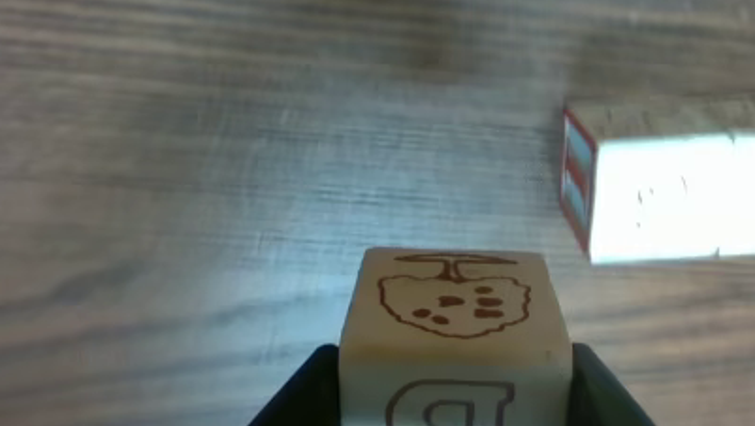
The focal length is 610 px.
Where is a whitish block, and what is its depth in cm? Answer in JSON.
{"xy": [705, 178], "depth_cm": 13.5}
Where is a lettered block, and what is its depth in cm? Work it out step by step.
Pixel: (452, 349)
Edges: (339, 375), (571, 375)
Size in pixels = 571 - 339 = 232 px
Real size ≈ 3.1 cm
Distance = focal length × real size / size in pixels = 610 × 3.1 / 232 = 8.2 cm
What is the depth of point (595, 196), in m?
0.136
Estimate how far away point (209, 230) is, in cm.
16.5
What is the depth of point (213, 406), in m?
0.188
